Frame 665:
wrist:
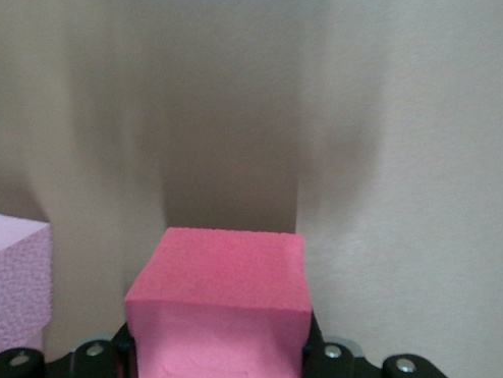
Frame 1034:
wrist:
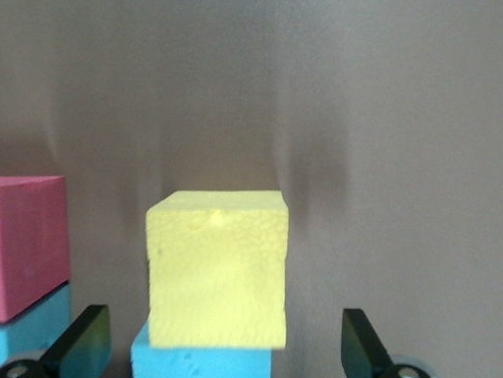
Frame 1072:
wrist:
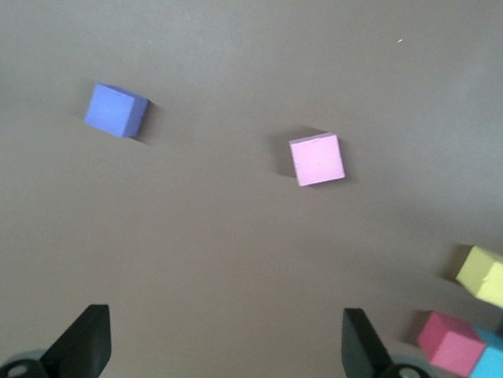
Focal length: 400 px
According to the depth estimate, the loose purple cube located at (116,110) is 55.5 centimeters from the camera.
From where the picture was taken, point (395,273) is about 62.6 centimeters away.
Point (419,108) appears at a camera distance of 57.1 centimeters.
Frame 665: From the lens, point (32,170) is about 20.6 centimeters away.
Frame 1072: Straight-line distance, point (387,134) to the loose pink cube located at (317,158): 12.5 centimeters.
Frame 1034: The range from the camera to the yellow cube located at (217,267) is 16.1 centimeters.
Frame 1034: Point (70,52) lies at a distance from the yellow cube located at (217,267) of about 14.8 centimeters.
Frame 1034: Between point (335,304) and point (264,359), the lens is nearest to point (264,359).
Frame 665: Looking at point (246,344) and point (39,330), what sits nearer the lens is point (246,344).
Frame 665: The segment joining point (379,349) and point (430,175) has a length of 9.3 centimeters.
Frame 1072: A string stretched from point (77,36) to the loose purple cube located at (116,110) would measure 14.3 centimeters.
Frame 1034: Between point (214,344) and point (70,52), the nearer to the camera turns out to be point (214,344).
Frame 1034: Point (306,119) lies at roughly 21.7 centimeters from the camera.
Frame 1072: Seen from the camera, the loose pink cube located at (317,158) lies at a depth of 53.8 centimeters.
